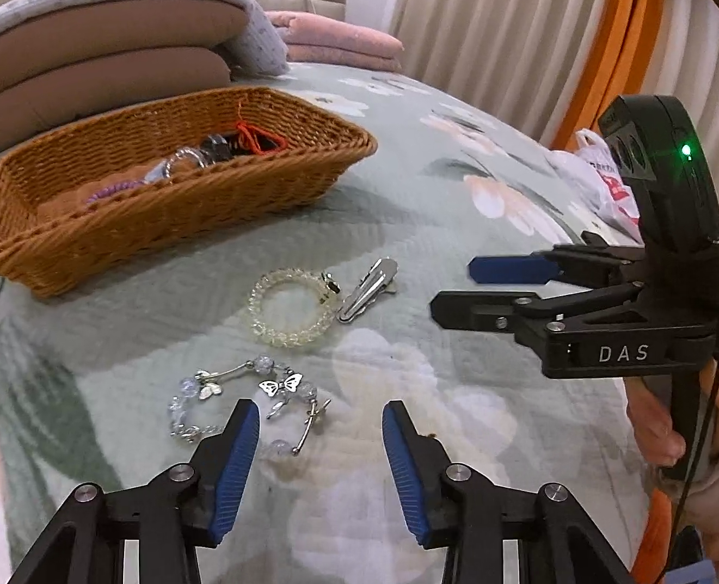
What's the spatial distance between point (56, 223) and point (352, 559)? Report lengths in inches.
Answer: Just about 7.8 inches.
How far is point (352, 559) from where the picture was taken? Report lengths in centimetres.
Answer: 10.2 centimetres.
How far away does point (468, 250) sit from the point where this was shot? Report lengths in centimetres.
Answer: About 28.6 centimetres.
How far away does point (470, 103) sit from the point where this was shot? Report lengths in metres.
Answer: Maybe 1.707 metres.
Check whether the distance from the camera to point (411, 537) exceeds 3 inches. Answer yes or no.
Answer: yes
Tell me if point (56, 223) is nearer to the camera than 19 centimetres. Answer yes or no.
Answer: yes
